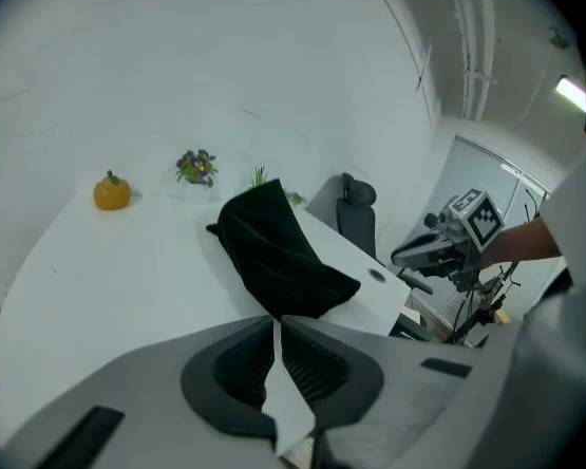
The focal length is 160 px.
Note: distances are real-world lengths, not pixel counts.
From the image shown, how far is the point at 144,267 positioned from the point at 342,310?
36.3cm

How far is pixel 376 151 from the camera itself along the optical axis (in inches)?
38.99

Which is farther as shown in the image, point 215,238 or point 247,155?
point 247,155

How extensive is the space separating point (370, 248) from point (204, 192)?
0.907 metres

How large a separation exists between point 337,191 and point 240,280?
839 millimetres

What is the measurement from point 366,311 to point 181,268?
37.4 cm

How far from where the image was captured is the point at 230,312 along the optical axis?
0.203 meters

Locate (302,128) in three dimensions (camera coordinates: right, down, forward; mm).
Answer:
(45, -429, 581)

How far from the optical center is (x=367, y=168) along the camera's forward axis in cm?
102.7

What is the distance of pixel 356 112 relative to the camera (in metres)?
0.701

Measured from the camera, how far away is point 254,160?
0.537m

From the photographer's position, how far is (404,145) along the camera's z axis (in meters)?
1.242

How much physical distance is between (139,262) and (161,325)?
126mm

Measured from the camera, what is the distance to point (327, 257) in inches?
18.29

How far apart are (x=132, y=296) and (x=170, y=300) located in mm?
56

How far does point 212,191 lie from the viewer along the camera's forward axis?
1.637ft

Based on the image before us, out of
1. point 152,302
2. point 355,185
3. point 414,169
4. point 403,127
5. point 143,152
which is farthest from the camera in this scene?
point 414,169

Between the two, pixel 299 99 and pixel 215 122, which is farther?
pixel 299 99

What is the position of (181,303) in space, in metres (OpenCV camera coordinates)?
(-0.151, 0.095, 0.176)

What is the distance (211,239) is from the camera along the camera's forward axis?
1.065ft

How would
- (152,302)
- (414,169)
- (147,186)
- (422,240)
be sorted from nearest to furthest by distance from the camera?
(152,302) → (422,240) → (147,186) → (414,169)

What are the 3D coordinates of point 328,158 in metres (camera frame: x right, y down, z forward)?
(0.184, -0.379, 0.759)

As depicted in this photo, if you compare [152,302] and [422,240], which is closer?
[152,302]
